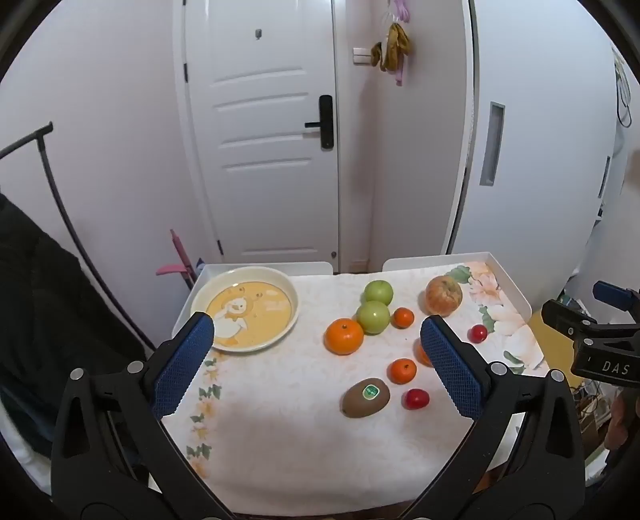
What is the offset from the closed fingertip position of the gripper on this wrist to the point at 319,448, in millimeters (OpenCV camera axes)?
(2, 214, 93)

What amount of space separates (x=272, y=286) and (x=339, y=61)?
1.05m

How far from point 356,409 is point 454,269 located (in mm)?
371

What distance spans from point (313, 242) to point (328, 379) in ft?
3.88

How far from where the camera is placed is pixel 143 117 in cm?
71.2

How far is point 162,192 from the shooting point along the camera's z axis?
92.5 cm

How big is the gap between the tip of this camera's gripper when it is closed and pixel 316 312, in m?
0.30

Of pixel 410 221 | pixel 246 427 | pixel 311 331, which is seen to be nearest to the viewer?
pixel 246 427

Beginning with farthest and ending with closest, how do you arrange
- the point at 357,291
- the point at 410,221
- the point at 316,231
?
the point at 316,231
the point at 410,221
the point at 357,291

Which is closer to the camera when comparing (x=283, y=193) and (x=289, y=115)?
(x=289, y=115)

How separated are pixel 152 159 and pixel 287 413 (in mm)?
1049

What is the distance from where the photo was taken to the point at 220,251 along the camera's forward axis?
1.48 metres

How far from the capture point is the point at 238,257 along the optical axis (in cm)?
152.5

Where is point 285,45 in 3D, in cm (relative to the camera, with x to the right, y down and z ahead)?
(-15.3, -92.3, 85.2)

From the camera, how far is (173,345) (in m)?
0.07

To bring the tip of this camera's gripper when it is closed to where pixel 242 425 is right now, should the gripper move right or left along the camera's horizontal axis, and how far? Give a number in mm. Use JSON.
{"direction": "left", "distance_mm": 100}

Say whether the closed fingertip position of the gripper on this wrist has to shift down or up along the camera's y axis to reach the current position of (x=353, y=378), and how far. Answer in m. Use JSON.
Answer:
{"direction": "down", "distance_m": 0.155}

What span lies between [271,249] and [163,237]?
691mm

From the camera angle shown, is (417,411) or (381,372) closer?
(417,411)

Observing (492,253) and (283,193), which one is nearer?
(492,253)

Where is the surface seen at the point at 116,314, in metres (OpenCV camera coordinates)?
(-0.677, 0.233, 0.592)

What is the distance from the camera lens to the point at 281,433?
242 millimetres

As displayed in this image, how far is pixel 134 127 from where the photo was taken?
0.67 m

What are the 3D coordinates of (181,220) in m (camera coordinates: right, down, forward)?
(-0.693, -0.123, 1.108)

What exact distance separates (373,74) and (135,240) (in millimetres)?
1255

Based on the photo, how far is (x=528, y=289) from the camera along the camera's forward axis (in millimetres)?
692

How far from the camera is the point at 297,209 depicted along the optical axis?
1.35 meters
